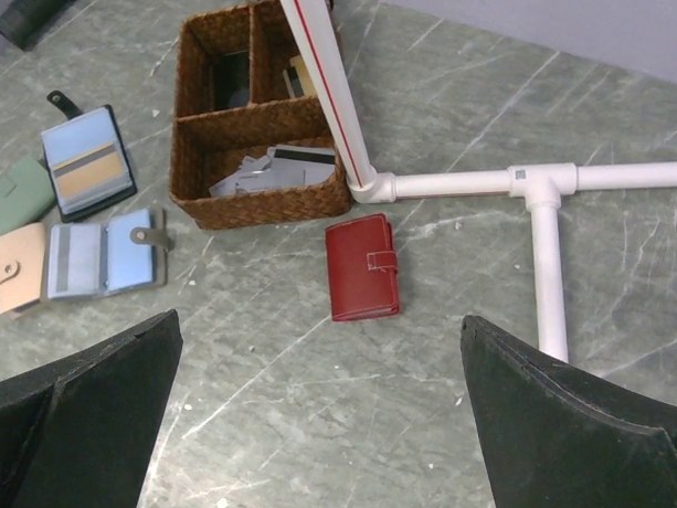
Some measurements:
What's your best estimate of how long the red wallet seen at (x=358, y=237) is?
around 10.8cm

Depth to the red wallet seen at (x=358, y=237), please.
around 51.8cm

Is the red wallet seen at (x=358, y=237) more than 5cm wide, edge to edge?
yes

i need the depth for the basket seen at (x=215, y=135)
around 58.1cm

